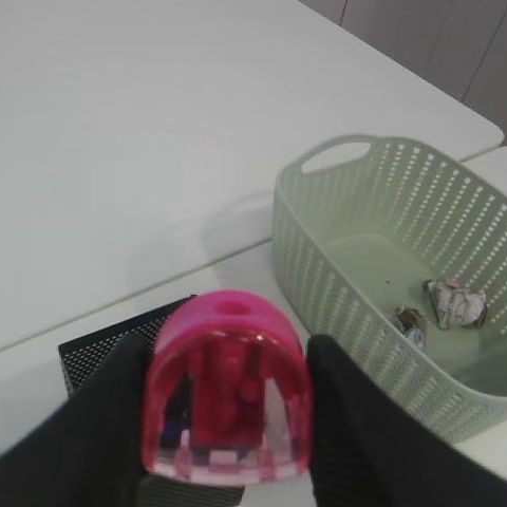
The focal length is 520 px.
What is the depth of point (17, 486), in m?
0.065
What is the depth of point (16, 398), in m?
0.329
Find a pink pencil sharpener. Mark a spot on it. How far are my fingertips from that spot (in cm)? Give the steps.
Where the fingertips would meet: at (227, 372), depth ≈ 12.0 cm
Pink pencil sharpener: at (229, 396), depth ≈ 10.4 cm
Forward = object depth − fingertip depth = 10.4 − 12.0 = -1.6 cm
Right of the fingertips ≈ 0.0 cm
Down from the fingertips ≈ 0.0 cm
Straight-line distance = √(forward² + right² + down²) = √((-1.6)² + 0.0² + 0.0²) = 1.6 cm
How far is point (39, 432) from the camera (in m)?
0.079
